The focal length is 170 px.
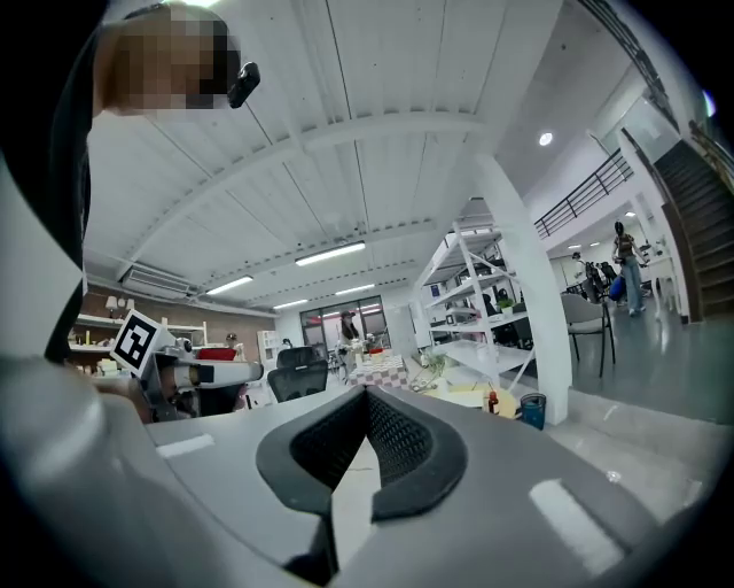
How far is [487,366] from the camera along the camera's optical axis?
1.419m

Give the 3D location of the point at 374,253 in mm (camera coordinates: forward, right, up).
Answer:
(3704, 131, 963)

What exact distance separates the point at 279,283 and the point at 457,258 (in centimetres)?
398.8

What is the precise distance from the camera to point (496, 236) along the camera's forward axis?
4.902 ft

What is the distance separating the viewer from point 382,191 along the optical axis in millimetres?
2008

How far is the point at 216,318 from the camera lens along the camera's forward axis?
381.9cm

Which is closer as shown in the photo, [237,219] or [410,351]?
[237,219]

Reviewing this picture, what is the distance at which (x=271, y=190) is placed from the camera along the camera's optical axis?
1581mm

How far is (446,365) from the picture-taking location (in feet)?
9.957

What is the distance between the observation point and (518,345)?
1.970m

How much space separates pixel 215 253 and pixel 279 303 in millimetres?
2595

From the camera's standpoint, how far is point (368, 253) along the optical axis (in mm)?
3643

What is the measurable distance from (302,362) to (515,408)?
56.41 inches

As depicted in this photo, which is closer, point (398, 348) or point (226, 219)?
point (226, 219)

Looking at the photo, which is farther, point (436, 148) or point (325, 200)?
point (325, 200)

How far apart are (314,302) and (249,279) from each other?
92.36 inches

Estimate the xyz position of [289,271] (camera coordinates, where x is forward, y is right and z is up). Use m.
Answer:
(3.623, -1.748, 0.571)

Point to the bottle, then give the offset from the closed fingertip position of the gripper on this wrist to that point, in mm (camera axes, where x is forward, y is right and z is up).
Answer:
[493,401], offset (470, 540, -389)
